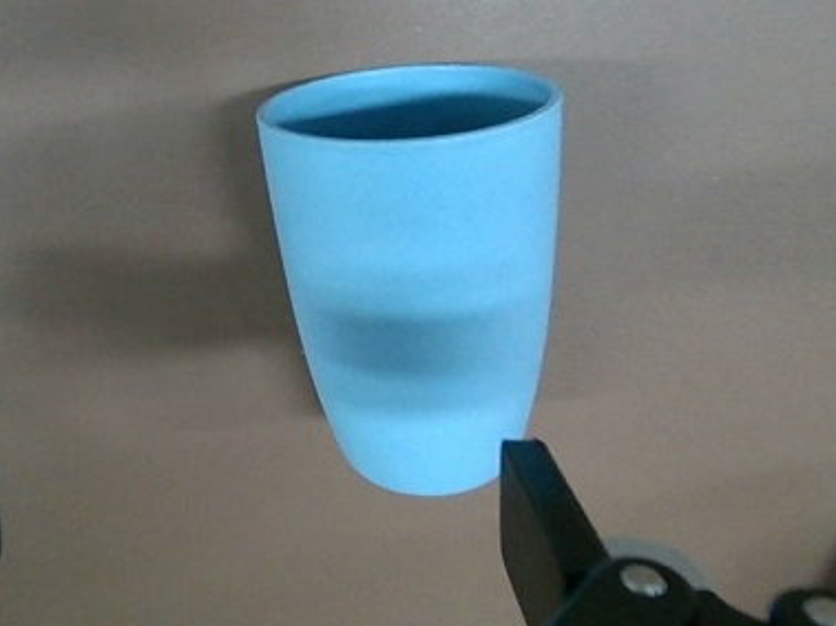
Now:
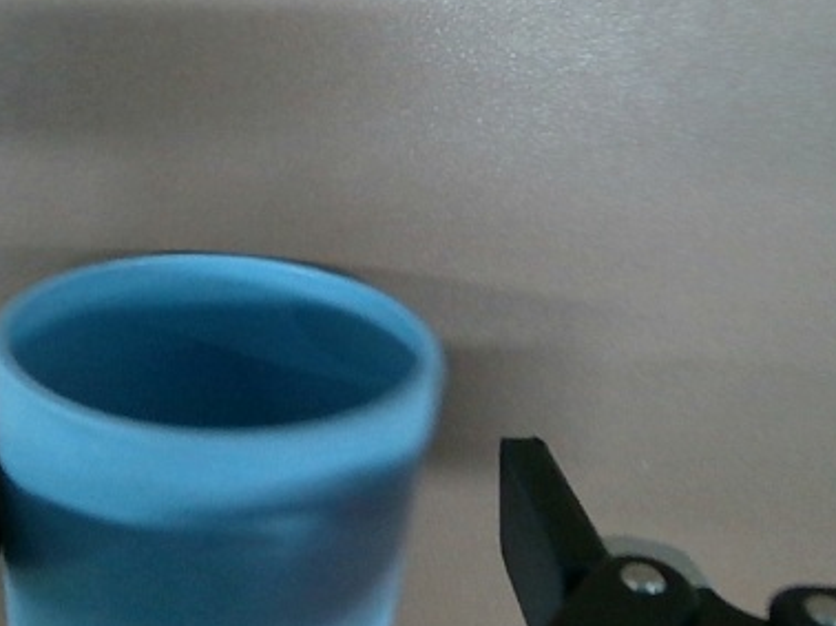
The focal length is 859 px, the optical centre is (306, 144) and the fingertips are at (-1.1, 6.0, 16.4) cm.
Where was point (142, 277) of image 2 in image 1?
[344, 86]
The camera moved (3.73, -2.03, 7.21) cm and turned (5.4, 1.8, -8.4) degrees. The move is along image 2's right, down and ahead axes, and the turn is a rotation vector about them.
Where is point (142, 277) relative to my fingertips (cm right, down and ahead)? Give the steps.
Same point in image 1: (344, 86)
Lens distortion: small
Corrected for the turn = (344, 86) rotated by (-5.4, -1.8, 8.4) degrees = (319, 171)
Parallax in x = 319 - 142 = 177 px
Pixels from centre = 319 - 306 = 13 px
Depth = (focal length * move right - pixels from centre * move ahead) / parallax = (859 * 3.73 - 13 * 7.21) / 177 = (3204.07 - 93.73) / 177 = 3110.34 / 177 = 17.6 cm
Right of the camera = (x - centre x) * depth / focal length = (142 - 306) * 17.6 / 859 = -3.4 cm
Down from the camera = (y - centre y) * depth / focal length = (277 - 144) * 17.6 / 859 = 2.7 cm
From the fingertips = (right, down, depth) - fingertips = (-3.4, 2.7, 17.6) - (-1.1, 6.0, 16.4) = (-2.3, -3.3, 1.2) cm
If I closed now, would that point be between the fingertips? no
